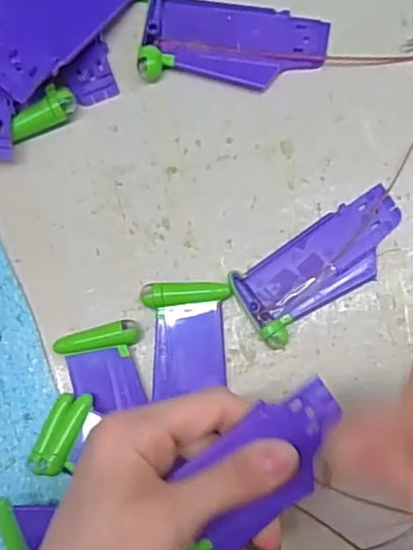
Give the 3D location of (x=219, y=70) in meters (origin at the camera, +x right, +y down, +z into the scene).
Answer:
(0.007, -0.097, 0.324)

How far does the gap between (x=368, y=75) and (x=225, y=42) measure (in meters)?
0.073

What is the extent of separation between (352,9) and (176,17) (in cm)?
8.7

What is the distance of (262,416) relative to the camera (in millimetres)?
230

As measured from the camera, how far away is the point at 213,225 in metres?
0.316

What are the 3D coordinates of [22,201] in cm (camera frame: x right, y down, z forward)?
(-9.4, -3.4, 32.3)

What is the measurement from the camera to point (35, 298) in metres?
0.316

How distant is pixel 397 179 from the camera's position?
1.015 ft

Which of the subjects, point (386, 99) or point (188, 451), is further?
point (386, 99)

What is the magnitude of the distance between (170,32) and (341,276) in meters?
0.147

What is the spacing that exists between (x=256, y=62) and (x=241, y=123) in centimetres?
2.9

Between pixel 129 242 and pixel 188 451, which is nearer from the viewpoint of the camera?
pixel 188 451

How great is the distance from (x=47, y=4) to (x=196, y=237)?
5.05 inches

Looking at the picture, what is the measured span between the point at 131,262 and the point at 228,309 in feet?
0.183

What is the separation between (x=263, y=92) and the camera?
32.3cm

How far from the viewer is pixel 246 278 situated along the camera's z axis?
304 mm

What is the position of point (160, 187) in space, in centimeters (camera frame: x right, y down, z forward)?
(-2.3, -4.1, 32.1)

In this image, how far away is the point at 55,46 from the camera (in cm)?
31.5

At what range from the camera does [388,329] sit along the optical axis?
0.299 meters

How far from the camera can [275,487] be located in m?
0.216
